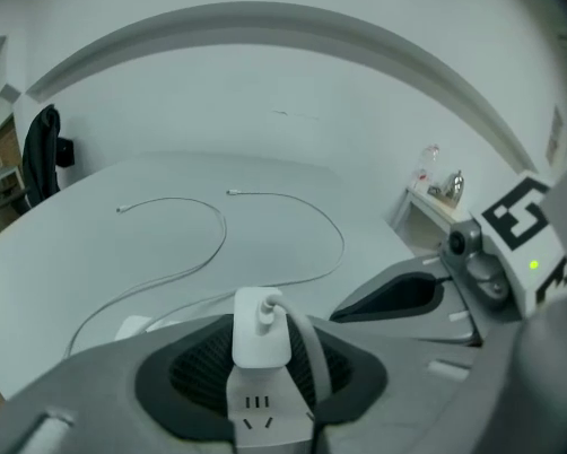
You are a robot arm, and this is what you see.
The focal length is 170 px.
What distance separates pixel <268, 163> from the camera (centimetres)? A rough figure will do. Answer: 78 cm, roughly.
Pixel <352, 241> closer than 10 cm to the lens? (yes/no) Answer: No.
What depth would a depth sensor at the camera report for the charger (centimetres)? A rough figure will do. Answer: The depth is 9 cm.
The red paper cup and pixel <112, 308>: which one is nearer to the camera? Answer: I can't see the red paper cup here.
